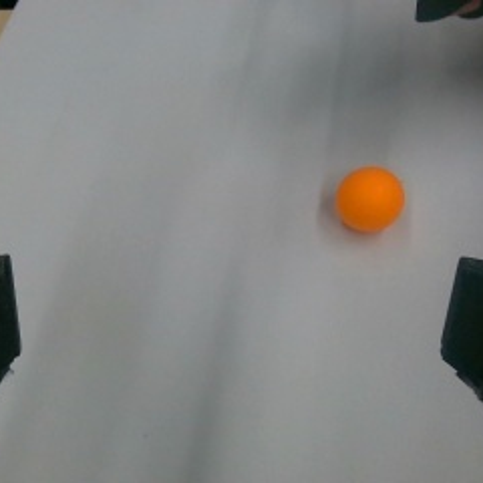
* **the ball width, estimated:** 4.1 centimetres
